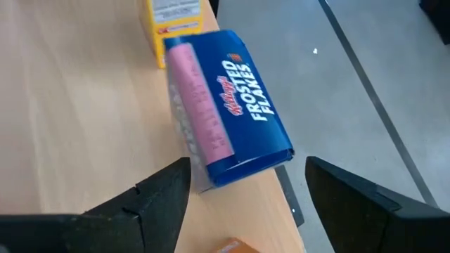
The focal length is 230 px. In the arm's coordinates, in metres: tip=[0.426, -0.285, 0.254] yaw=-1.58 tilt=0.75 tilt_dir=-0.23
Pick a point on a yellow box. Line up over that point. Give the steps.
Yellow box: pixel (171, 17)
Going straight down, the gripper lands at: (251, 165)
Error right in the picture ~ -0.049 m
Error up in the picture ~ 0.116 m
Picture right, in the arm's axes = (cos(yaw), sin(yaw)) = (cos(-1.58), sin(-1.58)) = (-0.009, -1.000)
Picture up, in the arm's axes = (-sin(yaw), cos(yaw)) = (1.000, -0.009)
Move = error right * picture right + error up * picture up = -0.049 * (-0.009, -1.000) + 0.116 * (1.000, -0.009) = (0.116, 0.048) m
Target = tip + move = (0.426, -0.285) + (0.116, 0.048) = (0.542, -0.237) m
Length of the move = sqrt(0.116**2 + 0.048**2) = 0.126 m
Lined up before the move (within 0.02 m)? 0.126 >= 0.02, so no
